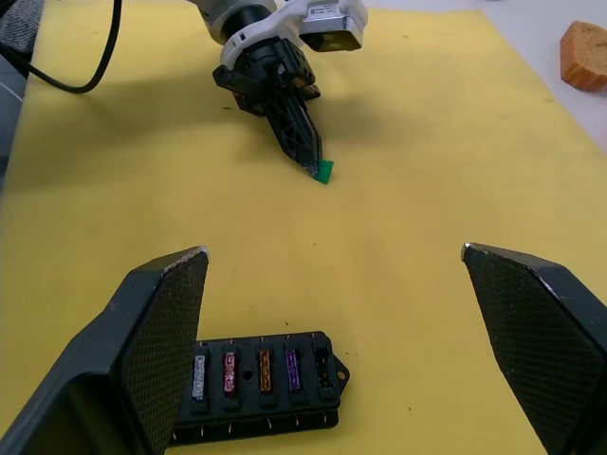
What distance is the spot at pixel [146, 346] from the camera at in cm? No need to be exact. 6
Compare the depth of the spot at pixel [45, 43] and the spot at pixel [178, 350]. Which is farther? spot at pixel [45, 43]
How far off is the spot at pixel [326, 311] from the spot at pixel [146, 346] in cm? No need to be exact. 18
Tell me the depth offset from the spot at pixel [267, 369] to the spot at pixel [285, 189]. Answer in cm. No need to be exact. 10
